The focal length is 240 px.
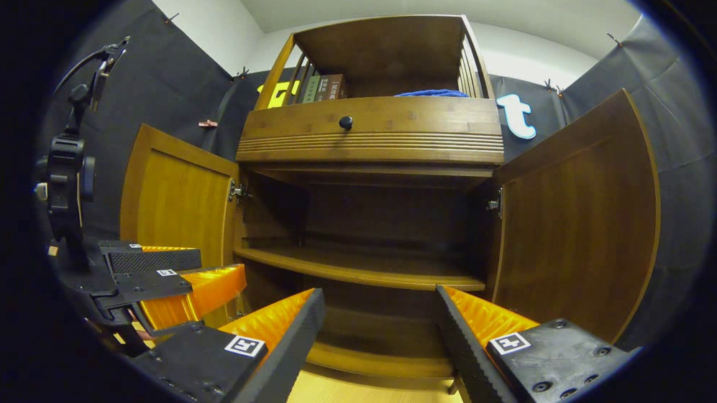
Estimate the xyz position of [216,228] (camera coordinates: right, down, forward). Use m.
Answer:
(-0.295, 0.068, 0.414)

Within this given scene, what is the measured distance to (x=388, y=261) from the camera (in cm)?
58.7

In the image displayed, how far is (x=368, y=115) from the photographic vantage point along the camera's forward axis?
15.68 inches

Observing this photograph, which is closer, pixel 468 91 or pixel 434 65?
pixel 468 91

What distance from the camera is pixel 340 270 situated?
450 millimetres

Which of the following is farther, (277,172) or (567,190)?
(277,172)

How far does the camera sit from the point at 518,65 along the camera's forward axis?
107.4 centimetres

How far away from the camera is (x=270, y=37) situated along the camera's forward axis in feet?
5.066

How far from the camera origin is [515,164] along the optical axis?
0.263 m

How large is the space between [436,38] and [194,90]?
1.108m

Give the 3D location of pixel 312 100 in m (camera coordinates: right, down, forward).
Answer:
(-0.160, -0.377, 0.695)

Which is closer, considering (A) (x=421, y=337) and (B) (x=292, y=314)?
(B) (x=292, y=314)

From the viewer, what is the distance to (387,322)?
70.1cm

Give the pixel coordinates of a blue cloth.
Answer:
(431, 93)

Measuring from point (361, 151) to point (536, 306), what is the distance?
0.372 meters

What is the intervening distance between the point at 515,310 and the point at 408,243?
472 mm

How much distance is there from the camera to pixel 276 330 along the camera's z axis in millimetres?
94

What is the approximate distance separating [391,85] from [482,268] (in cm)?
78.9
